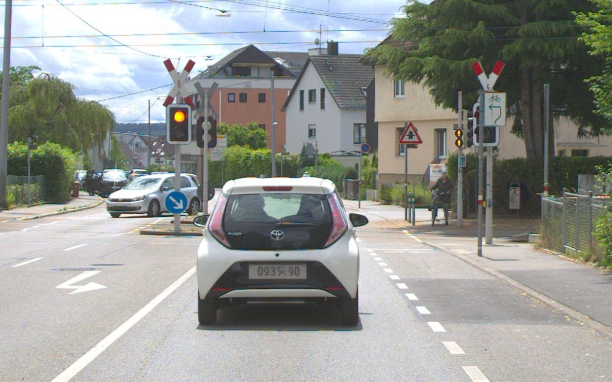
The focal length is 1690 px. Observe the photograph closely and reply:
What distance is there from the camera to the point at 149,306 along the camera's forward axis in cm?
1911

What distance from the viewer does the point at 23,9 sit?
65.6 metres

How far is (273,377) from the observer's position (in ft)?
41.1

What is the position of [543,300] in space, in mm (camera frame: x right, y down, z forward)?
(2896, 1332, 20655)

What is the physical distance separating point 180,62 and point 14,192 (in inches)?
958

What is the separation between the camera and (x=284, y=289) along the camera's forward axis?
52.4ft

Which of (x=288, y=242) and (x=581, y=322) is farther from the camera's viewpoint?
(x=581, y=322)

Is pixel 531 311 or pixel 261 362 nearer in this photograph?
pixel 261 362

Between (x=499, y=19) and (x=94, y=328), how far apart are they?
121 feet

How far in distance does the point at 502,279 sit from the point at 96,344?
10858mm

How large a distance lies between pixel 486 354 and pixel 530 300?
20.5ft

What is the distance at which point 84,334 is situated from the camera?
622 inches

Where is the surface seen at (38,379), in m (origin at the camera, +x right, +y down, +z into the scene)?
(-1.95, 1.37, 12.33)

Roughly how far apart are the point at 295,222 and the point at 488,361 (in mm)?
3184

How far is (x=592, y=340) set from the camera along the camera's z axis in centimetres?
1575

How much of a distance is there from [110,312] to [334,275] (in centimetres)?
331

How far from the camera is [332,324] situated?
55.9 ft

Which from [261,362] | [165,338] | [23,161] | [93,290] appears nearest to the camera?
[261,362]

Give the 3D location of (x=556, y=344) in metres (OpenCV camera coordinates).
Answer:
(2.26, 1.38, 15.22)

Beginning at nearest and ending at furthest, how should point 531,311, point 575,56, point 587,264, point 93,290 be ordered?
point 531,311
point 93,290
point 587,264
point 575,56

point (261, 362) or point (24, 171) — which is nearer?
point (261, 362)

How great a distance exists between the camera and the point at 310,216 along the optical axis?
16367 millimetres

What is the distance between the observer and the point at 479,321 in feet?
56.8
